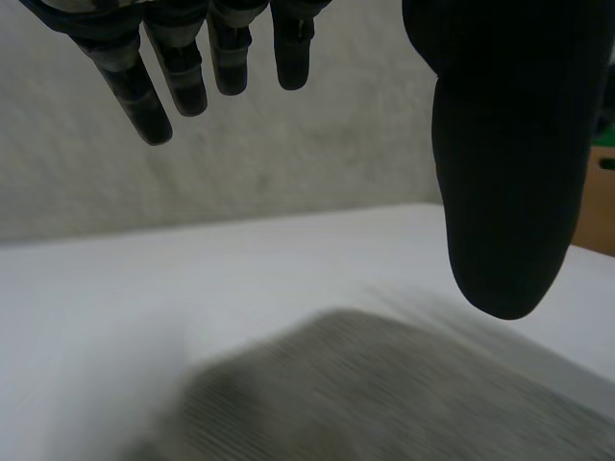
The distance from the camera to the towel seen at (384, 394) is 276 mm.
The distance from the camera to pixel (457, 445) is 234 mm.
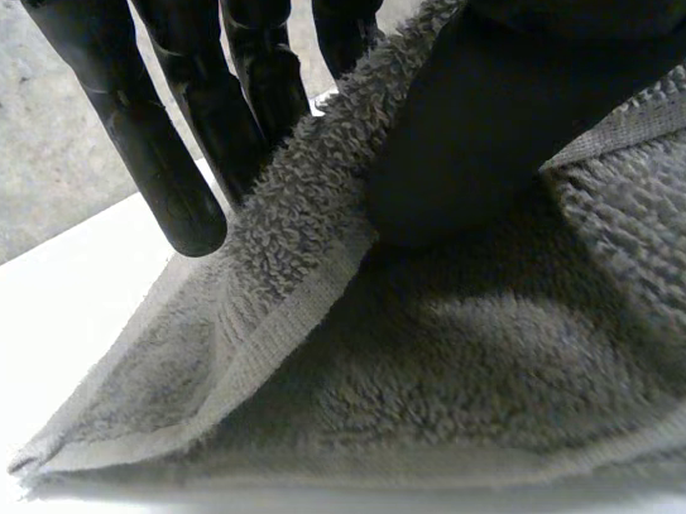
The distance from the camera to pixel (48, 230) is 562 mm.
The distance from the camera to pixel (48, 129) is 557 mm.
